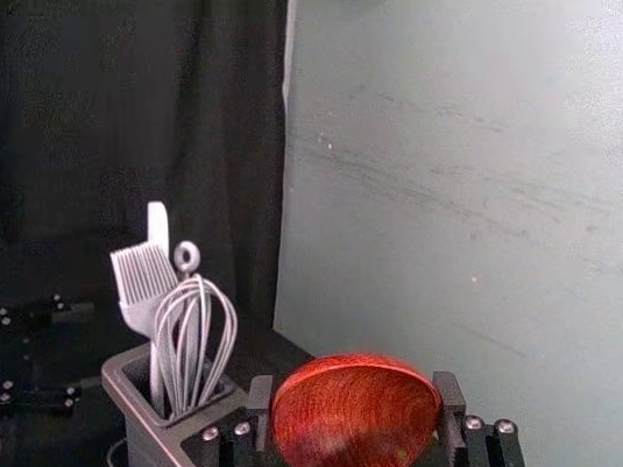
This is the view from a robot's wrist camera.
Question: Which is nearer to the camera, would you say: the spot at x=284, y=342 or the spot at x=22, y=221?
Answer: The spot at x=284, y=342

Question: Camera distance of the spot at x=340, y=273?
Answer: About 916 mm

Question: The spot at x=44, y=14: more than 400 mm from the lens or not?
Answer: Yes

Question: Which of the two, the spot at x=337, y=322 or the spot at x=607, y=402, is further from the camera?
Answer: The spot at x=337, y=322

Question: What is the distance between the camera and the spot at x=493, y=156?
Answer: About 660 mm

